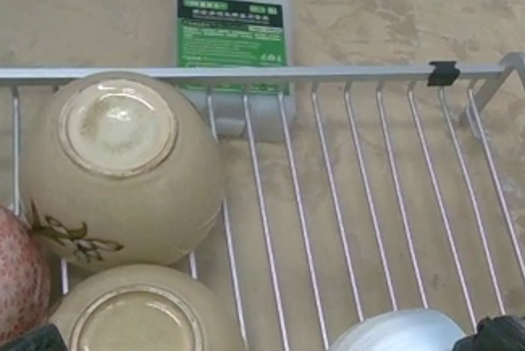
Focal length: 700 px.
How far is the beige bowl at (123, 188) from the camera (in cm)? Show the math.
Physical size ≈ 10.1 cm
Opposite edges: (23, 177), (220, 161)
Size in pixels = sqrt((220 - 23)^2 + (177 - 161)^2) = 198 px
Depth = focal length * physical size / size in pixels = 700 * 10.1 / 198 = 35.7 cm
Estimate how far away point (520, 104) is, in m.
0.575
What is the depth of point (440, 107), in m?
0.552
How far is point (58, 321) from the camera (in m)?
0.309
